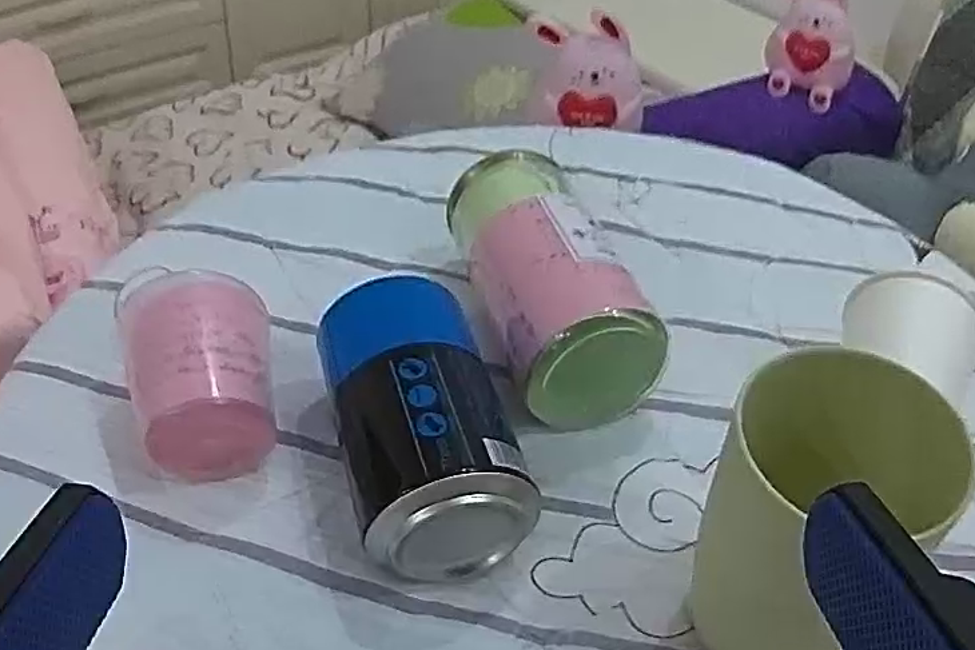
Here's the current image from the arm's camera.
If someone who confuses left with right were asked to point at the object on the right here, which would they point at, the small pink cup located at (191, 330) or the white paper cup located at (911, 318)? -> The small pink cup.
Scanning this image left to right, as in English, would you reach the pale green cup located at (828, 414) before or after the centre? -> After.
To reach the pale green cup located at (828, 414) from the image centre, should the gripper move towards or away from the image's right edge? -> Towards.
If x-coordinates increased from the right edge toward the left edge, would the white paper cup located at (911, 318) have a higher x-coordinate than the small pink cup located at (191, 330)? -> No.
